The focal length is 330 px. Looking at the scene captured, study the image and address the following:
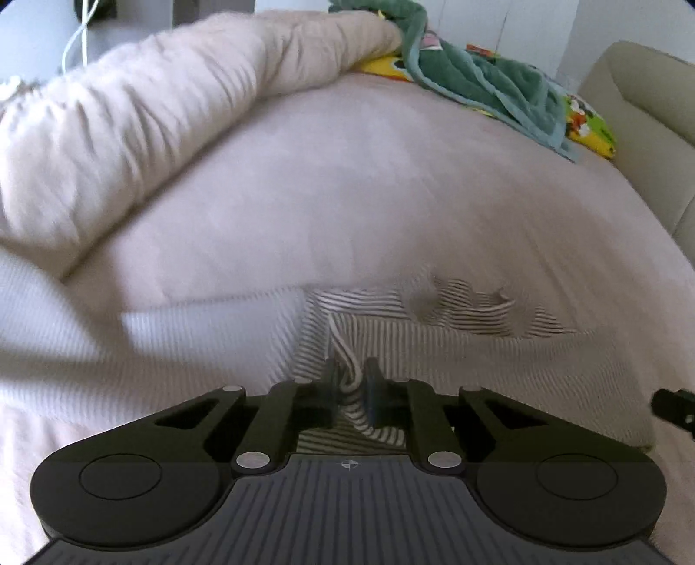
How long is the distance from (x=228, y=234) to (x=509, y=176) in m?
0.413

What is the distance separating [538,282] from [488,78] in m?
0.663

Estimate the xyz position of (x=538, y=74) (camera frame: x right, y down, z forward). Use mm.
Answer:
(546, -608, 645)

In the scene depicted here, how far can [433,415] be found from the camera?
7.6 centimetres

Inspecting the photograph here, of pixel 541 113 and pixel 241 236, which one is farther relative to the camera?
pixel 541 113

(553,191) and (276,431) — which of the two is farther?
(553,191)

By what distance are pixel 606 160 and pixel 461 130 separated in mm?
652

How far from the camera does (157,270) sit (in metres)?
0.207

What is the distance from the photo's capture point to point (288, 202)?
29.3cm

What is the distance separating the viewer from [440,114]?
0.557m

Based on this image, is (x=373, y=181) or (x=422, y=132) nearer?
(x=373, y=181)

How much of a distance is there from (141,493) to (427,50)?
0.947 meters

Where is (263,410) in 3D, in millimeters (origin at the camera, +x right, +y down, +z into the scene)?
(-22, 32, 78)

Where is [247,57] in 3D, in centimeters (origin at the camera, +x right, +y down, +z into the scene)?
(-12.2, -28.4, 30.9)

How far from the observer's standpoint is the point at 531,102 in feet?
2.117

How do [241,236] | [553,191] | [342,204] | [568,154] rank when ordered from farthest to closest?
[568,154], [553,191], [342,204], [241,236]

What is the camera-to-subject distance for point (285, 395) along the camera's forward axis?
0.085 m

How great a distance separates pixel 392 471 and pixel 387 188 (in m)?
0.326

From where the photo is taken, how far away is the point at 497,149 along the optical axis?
0.493 m

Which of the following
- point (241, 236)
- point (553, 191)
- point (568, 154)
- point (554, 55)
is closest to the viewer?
point (241, 236)

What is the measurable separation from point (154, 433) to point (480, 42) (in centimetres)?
206.9

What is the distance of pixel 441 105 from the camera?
605mm

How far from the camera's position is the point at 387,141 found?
0.427 meters
